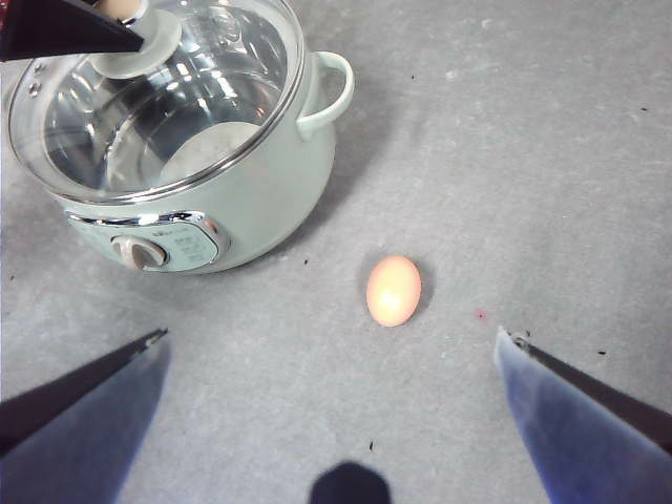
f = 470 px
distance from the egg at pixel (393, 291) to the pot at pixel (274, 190) is roughly 12.0cm
The real width of the egg at pixel (393, 291) is roughly 4.4cm.
The range from the camera to the pot at pixel (274, 190) is 36.4cm.
The egg at pixel (393, 291) appears at a camera distance of 36.7cm.
